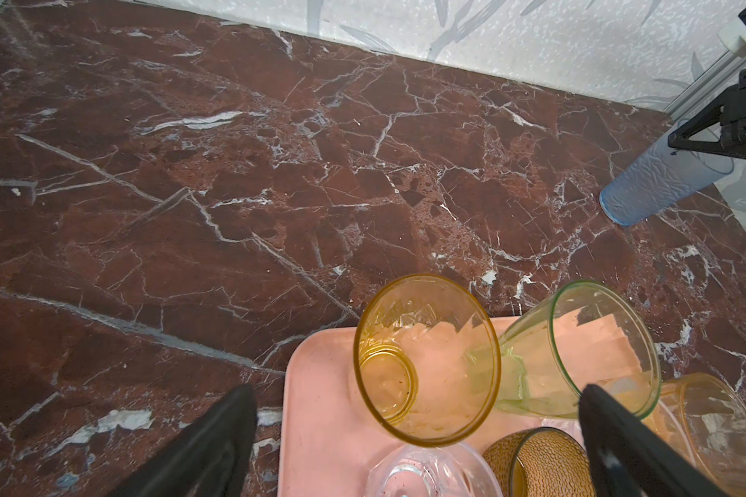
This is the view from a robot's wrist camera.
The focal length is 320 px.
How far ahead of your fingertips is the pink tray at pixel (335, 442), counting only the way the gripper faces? 9.6 centimetres
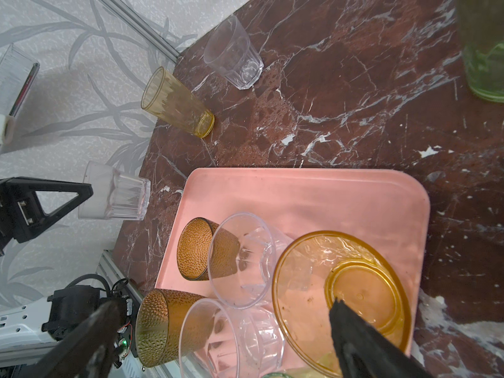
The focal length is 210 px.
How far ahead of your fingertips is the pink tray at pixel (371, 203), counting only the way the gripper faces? 12.5 centimetres
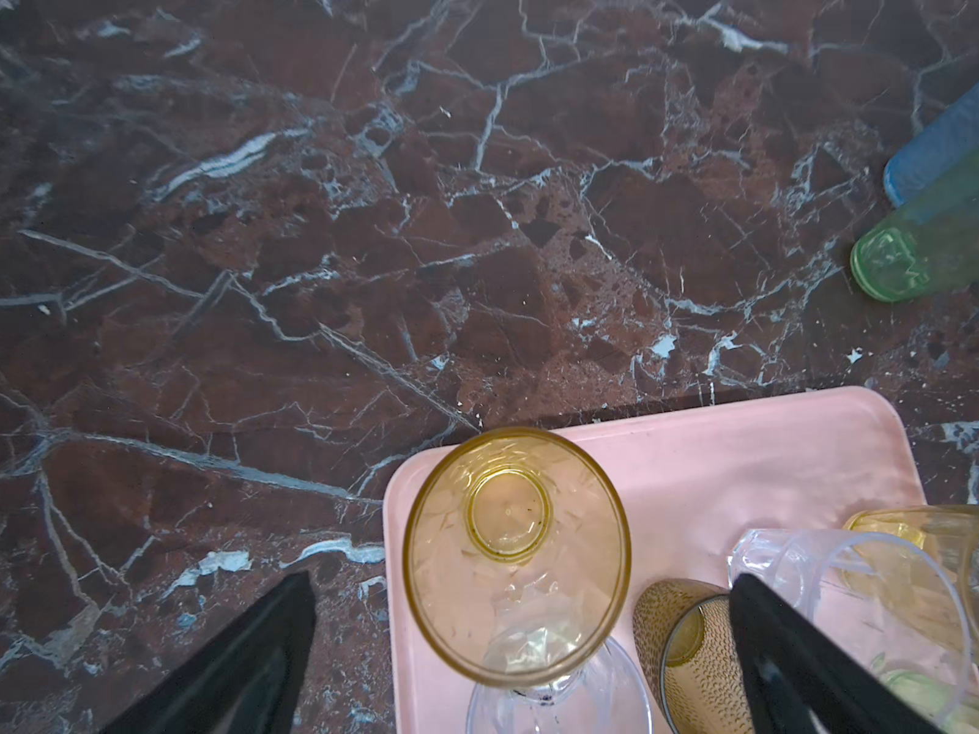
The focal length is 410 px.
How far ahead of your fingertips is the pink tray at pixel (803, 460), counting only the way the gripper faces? 18.3 centimetres
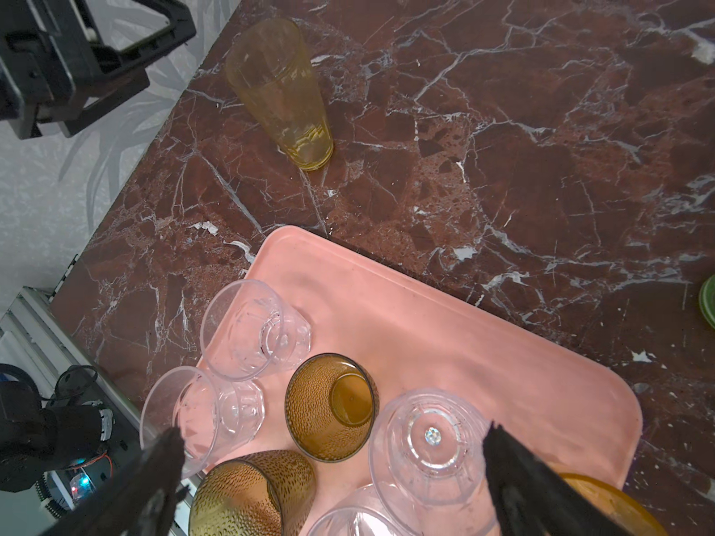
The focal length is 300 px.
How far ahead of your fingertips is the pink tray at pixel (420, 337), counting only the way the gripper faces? 17.9 centimetres
